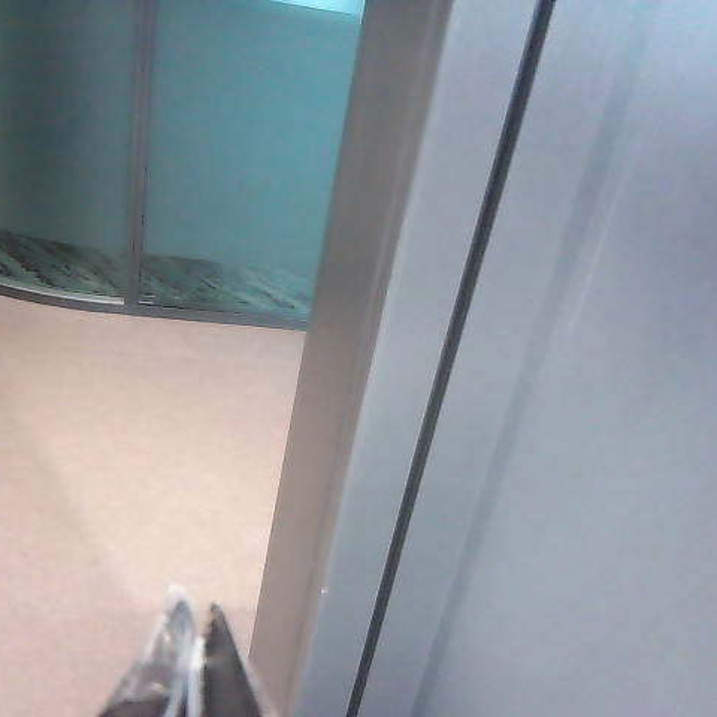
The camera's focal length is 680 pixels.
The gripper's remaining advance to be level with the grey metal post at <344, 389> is 14 cm.
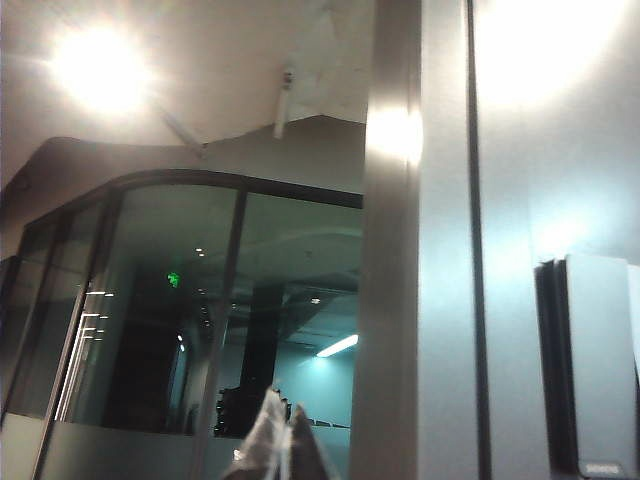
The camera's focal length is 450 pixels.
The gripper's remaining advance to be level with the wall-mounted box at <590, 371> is 7 cm.
